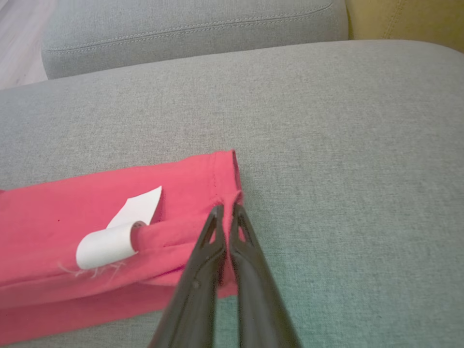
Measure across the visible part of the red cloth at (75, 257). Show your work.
True size ≈ 10.9 cm
Endpoints: (64, 180), (86, 325)
Size in the image = √((86 - 64)² + (325 - 180)²) = 147 px
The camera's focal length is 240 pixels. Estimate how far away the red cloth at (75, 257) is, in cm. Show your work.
Depth = focal length · true size / size in the image = 240 · 10.9 / 147 = 17.8 cm
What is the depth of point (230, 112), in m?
0.223
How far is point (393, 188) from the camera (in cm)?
17.4
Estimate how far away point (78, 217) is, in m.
0.171
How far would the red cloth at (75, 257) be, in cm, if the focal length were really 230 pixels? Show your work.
Depth = focal length · true size / size in the image = 230 · 10.9 / 147 = 17.1 cm
